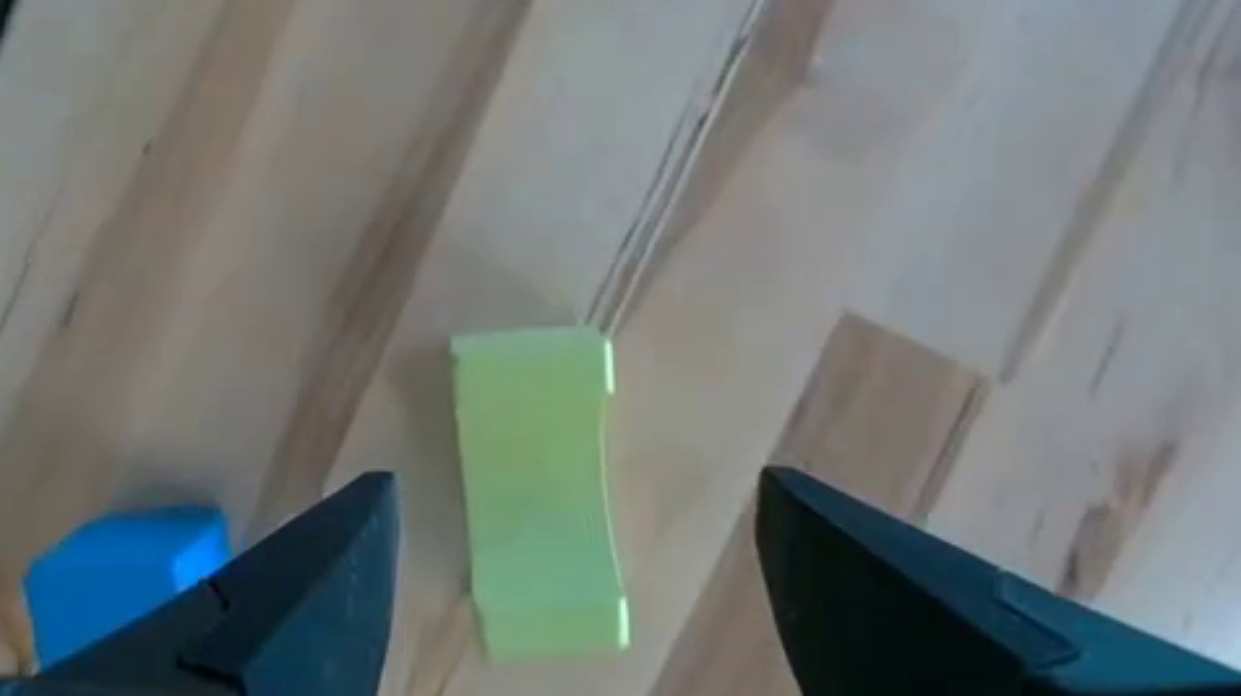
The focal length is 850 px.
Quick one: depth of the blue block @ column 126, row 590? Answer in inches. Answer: Depth: 6.2 inches.
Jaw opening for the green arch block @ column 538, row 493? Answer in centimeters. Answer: Roughly 2.7 centimeters.
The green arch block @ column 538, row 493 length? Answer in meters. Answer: I'd guess 0.064 meters.
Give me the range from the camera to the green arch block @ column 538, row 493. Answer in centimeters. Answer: Roughly 16.4 centimeters from the viewpoint.
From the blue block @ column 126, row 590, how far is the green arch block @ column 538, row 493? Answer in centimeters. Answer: Looks like 7.9 centimeters.
